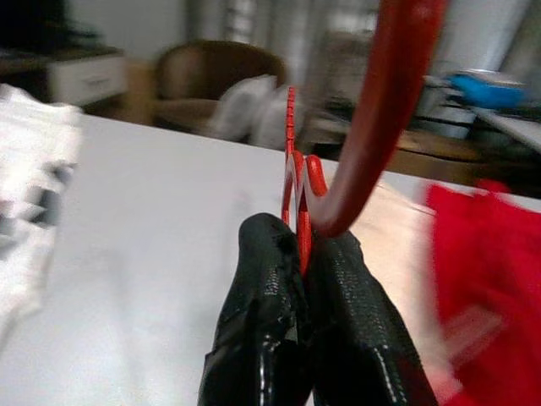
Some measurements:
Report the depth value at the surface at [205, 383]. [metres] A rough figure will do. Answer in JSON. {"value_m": 0.06}
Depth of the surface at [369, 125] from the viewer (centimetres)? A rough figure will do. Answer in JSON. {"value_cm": 6}
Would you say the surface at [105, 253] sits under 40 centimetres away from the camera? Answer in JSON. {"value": true}
